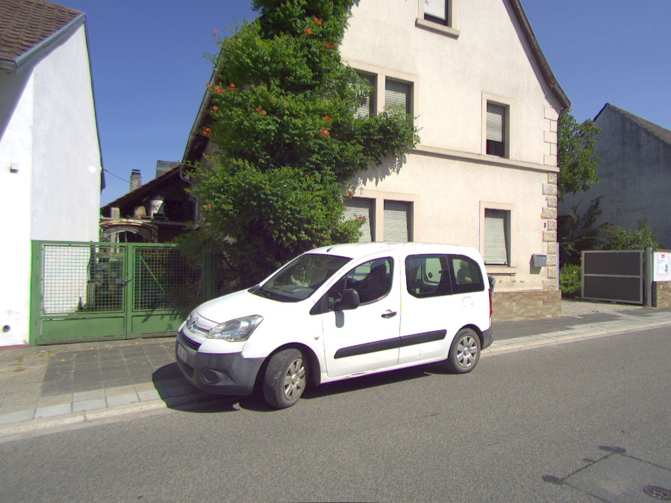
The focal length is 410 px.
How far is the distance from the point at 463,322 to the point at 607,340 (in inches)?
158

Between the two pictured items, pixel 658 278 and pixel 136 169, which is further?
pixel 136 169

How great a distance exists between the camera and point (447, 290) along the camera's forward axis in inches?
221

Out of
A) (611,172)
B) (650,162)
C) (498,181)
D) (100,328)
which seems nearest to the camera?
(100,328)

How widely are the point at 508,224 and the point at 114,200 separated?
14.5 m

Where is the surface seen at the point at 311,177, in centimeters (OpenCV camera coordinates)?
(-46, -136, 797)

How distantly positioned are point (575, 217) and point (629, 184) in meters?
2.97

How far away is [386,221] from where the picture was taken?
30.5 feet

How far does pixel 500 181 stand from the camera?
418 inches

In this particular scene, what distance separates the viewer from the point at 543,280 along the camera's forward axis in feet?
37.0

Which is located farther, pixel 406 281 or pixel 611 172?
pixel 611 172

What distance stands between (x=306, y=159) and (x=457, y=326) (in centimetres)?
419

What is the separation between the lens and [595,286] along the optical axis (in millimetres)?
15456

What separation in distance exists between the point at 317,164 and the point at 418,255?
140 inches

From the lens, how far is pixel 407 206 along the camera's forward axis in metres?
9.51

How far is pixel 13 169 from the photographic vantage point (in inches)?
249

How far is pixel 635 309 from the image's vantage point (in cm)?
1261

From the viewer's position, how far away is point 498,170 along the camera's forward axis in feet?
34.7

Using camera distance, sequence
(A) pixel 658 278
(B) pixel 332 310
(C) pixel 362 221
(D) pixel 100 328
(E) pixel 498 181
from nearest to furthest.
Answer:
(B) pixel 332 310 < (D) pixel 100 328 < (C) pixel 362 221 < (E) pixel 498 181 < (A) pixel 658 278

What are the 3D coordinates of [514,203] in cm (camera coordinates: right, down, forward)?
(473, -122, 1083)

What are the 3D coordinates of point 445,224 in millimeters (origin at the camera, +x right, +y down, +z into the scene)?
(2627, -634, 9834)

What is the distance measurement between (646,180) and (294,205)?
20.8 metres
